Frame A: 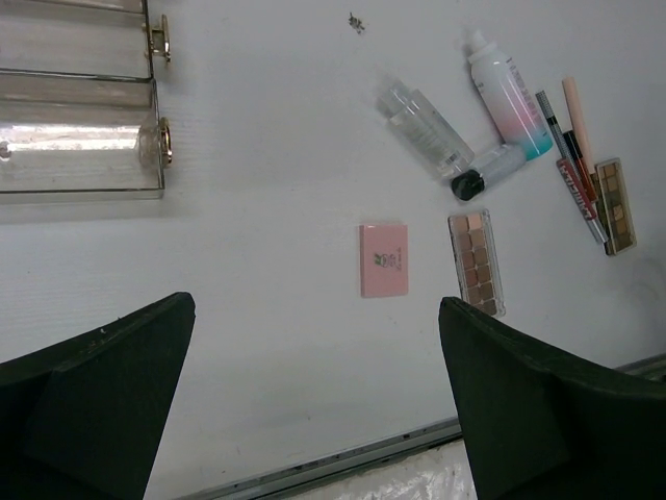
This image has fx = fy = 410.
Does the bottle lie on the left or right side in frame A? Right
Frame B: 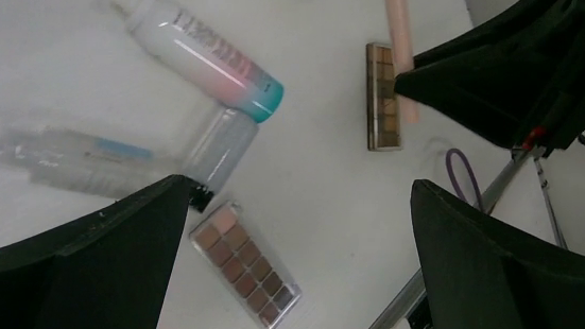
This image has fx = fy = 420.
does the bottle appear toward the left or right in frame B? Left
